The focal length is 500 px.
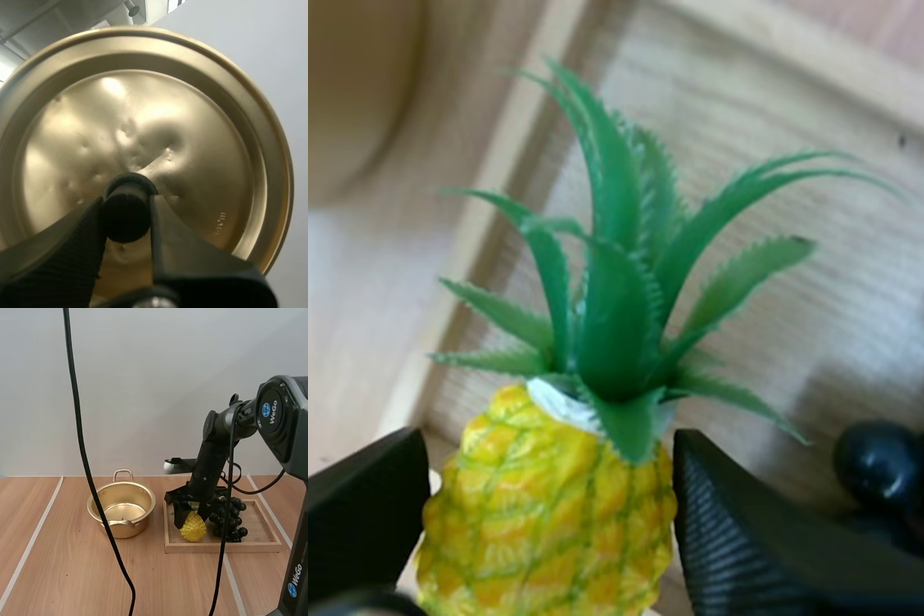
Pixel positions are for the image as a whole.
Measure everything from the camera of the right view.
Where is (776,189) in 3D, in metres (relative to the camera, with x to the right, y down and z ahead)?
(0.040, -0.030, 0.127)

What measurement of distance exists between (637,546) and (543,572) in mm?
19

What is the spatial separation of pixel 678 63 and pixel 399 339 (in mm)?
131

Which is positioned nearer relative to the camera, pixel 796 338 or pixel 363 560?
pixel 363 560

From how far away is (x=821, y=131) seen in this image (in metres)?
0.12

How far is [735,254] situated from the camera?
13.5 centimetres

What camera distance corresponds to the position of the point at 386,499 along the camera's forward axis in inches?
3.87

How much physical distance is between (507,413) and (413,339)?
90 millimetres

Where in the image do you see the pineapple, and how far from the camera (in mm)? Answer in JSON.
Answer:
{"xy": [552, 513], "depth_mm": 92}

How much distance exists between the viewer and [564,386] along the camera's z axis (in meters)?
0.10

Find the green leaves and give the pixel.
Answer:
(616, 297)

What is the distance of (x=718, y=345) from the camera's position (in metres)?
0.14

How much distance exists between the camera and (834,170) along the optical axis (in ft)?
0.41

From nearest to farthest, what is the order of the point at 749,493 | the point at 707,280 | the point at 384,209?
the point at 749,493, the point at 707,280, the point at 384,209

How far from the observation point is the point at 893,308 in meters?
0.13

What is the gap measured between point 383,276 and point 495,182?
7.0 centimetres

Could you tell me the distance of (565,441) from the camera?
97 mm

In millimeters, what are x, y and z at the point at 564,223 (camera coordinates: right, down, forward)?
(-14, -23, 134)

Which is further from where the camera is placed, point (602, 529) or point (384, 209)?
point (384, 209)
